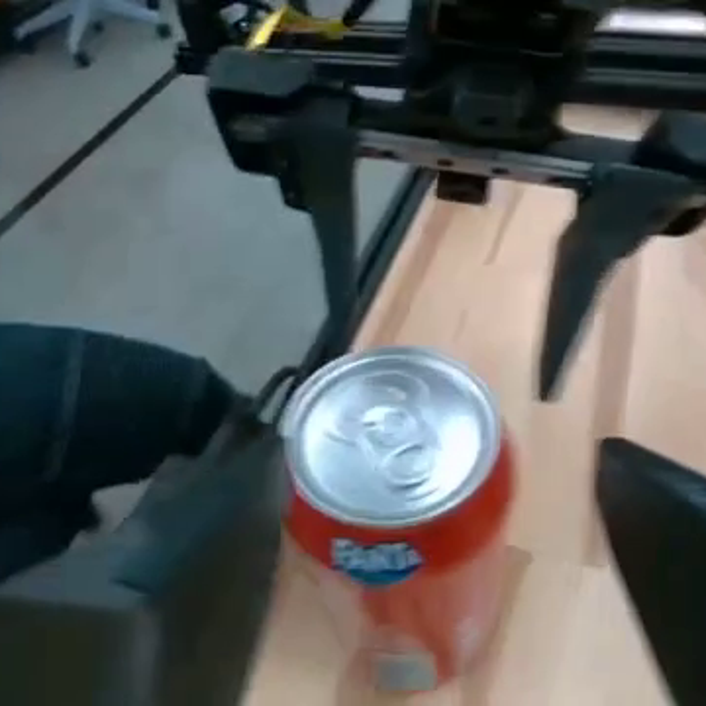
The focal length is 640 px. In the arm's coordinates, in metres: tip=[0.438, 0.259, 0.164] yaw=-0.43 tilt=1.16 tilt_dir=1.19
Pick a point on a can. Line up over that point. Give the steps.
Can: pixel (385, 499)
Spot straight below the gripper: below the picture
Error right in the picture ≈ -0.014 m
Error up in the picture ≈ 0.016 m
Picture right, in the arm's axes = (cos(yaw), sin(yaw)) = (cos(-0.43), sin(-0.43)) = (0.909, -0.417)
Picture up, in the arm's axes = (-sin(yaw), cos(yaw)) = (0.417, 0.909)
Move = error right · picture right + error up · picture up = -0.014 · (0.909, -0.417) + 0.016 · (0.417, 0.909) = (-0.006, 0.020) m
Target = tip + move = (0.438, 0.259) + (-0.006, 0.020) = (0.432, 0.279) m
Distance to move = √((-0.006)² + 0.020²) = 0.021 m
Lined up already (within 0.02 m)? 0.021 ≥ 0.02, so no
